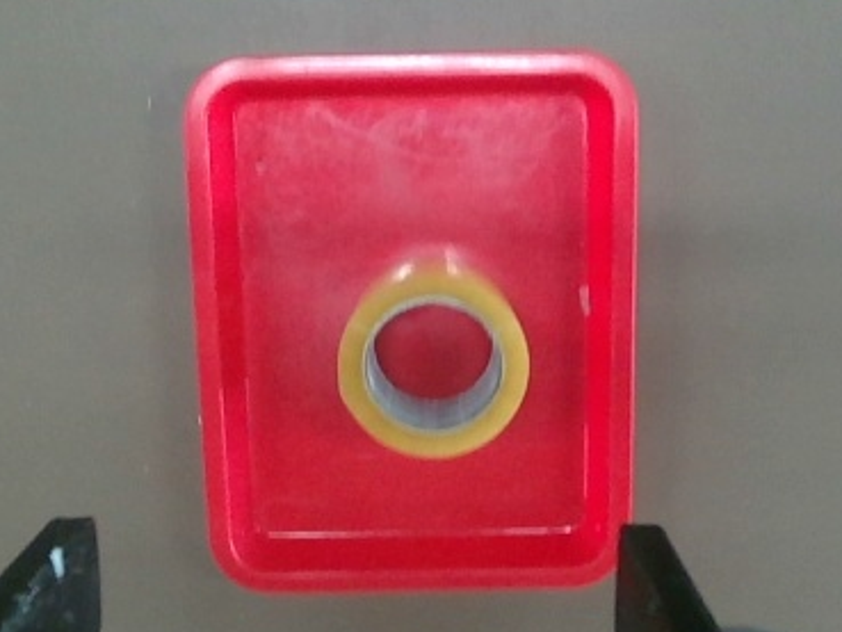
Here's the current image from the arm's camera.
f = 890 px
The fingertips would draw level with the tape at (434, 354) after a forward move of three hundred ninety-nine millimetres.
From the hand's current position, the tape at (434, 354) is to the right.
